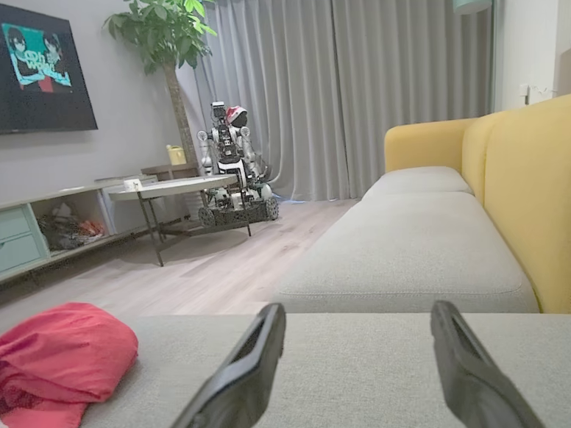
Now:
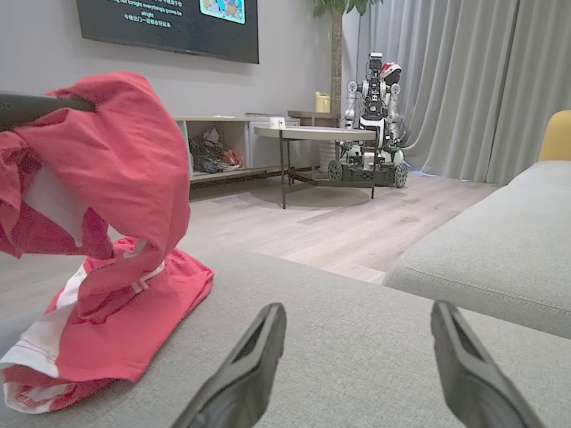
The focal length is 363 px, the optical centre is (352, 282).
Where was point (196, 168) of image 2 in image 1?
[53, 250]
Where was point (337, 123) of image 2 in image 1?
[196, 171]
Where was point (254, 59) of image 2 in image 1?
[92, 125]
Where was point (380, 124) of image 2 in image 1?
[239, 166]
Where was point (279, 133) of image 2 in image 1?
[138, 194]
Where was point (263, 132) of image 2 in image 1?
[119, 197]
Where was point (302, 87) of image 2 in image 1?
[150, 143]
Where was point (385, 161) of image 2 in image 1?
[254, 198]
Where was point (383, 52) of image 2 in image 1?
[225, 98]
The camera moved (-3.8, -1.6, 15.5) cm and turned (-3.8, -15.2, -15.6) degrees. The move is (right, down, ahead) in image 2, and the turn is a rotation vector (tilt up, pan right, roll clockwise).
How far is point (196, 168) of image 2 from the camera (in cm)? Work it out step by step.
Same point in image 1: (53, 250)
Lens distortion: too large to triangulate
Estimated depth ≈ 235.2 cm
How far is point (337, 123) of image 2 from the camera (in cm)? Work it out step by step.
Same point in image 1: (196, 171)
Lens distortion: small
Without the rotation = (196, 171) rotated by (3.8, 15.2, 15.6) degrees = (334, 128)
Parallax in y = 128 − 123 = 5 px, too small to triangulate
Estimated depth ≈ 324.1 cm
